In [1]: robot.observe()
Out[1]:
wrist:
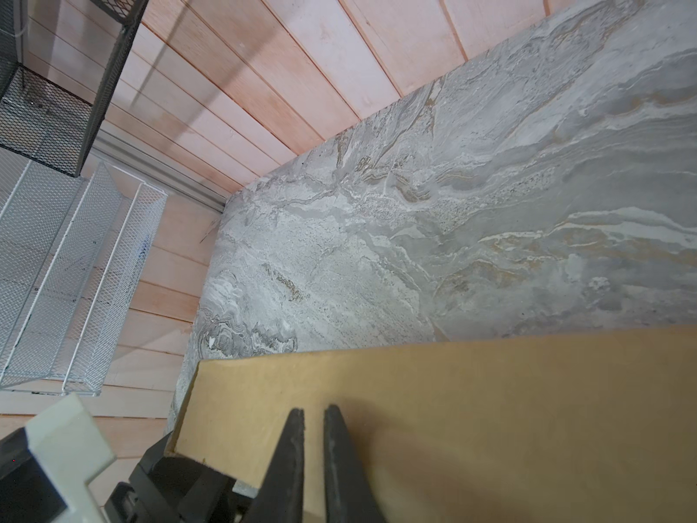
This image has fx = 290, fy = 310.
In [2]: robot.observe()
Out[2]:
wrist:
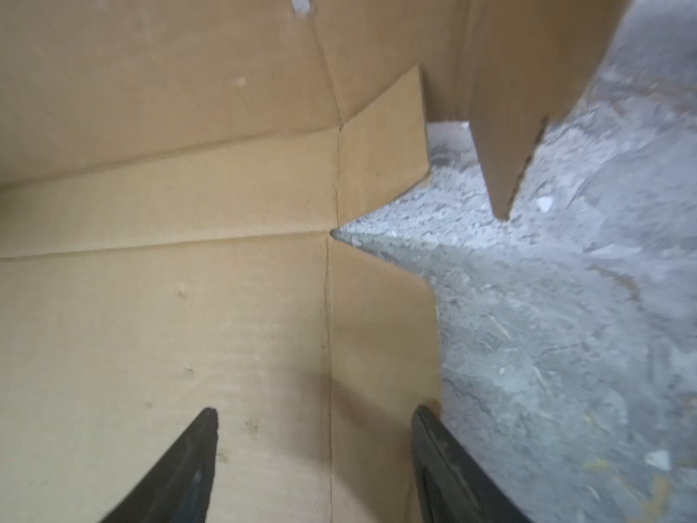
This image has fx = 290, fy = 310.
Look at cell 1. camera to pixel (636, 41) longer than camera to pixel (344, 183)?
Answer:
no
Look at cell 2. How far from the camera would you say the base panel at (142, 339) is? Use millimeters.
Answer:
142 mm
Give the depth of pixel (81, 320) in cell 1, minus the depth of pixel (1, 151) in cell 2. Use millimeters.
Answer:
315 mm
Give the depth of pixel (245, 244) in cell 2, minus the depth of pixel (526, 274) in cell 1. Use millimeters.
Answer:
-87 mm
